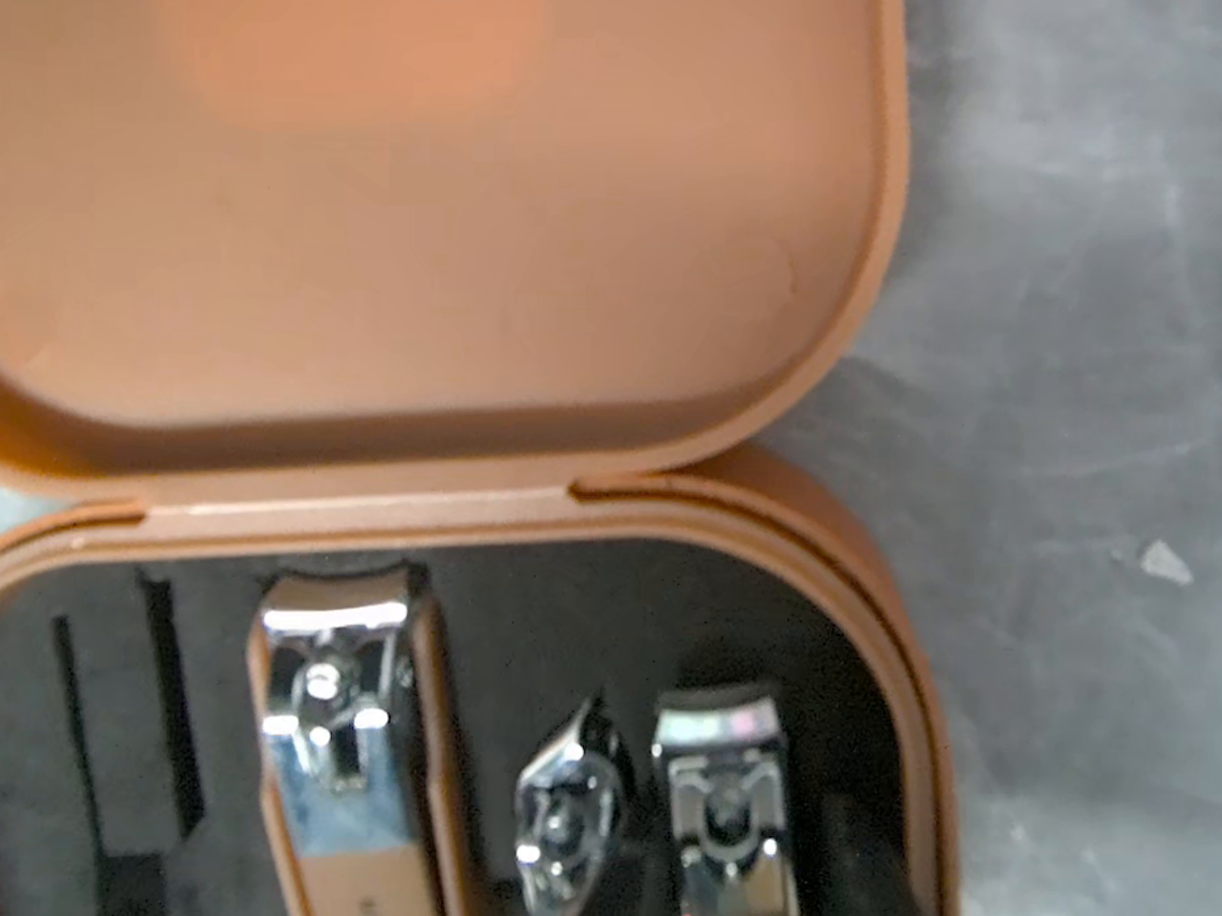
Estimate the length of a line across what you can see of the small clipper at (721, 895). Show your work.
Physical span: about 1.2 cm
Edge pixels: (680, 902), (796, 885)
Apparent span = sqrt((796 - 680)^2 + (902 - 885)^2) = 117 px
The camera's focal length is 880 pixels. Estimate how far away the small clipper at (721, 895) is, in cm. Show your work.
Distance from the camera = focal length * physical span / apparent span = 880 * 1.2 / 117 = 9.0 cm
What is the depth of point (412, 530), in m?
0.09
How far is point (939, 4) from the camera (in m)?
0.09
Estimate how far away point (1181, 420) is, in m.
0.10
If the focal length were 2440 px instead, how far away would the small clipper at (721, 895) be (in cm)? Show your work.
Distance from the camera = focal length * physical span / apparent span = 2440 * 1.2 / 117 = 25.0 cm
